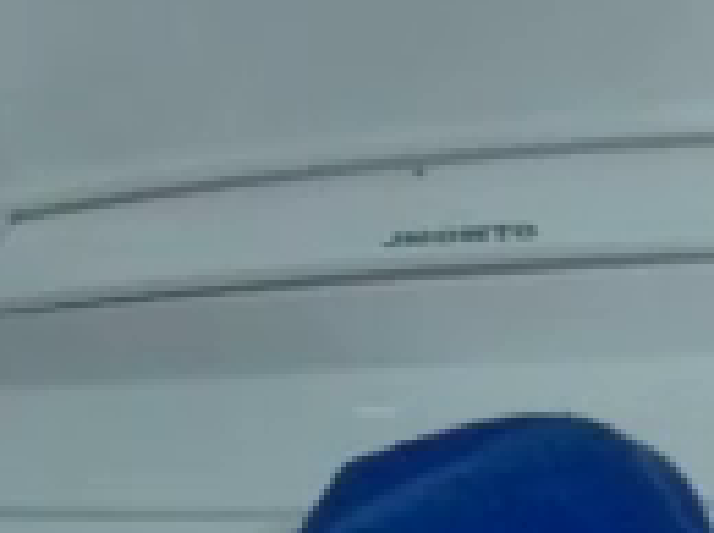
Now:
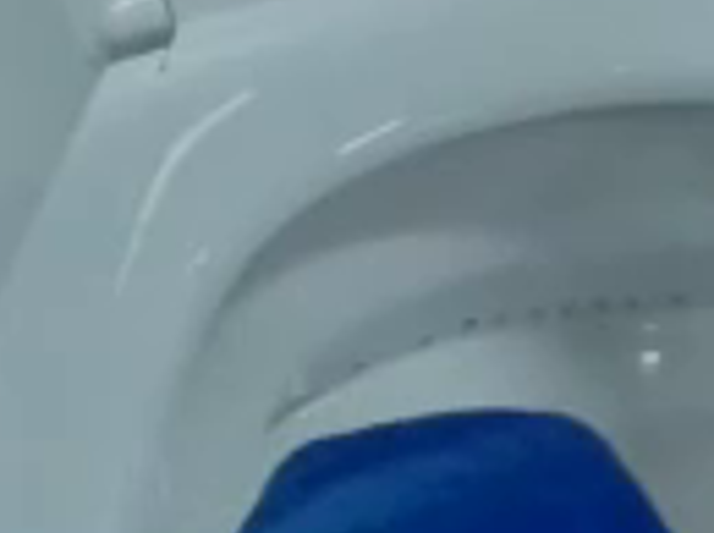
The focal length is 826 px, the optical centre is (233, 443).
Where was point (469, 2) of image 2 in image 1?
hidden
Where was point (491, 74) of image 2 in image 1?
out of view
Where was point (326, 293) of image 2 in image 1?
out of view
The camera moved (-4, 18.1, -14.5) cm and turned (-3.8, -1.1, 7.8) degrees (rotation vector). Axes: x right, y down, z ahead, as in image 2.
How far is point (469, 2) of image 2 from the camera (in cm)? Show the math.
In image 1: hidden, so can't triangulate
Estimated depth ≈ 31.6 cm
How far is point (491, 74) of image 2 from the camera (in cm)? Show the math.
In image 1: out of view, so can't triangulate
Estimated depth ≈ 28.3 cm
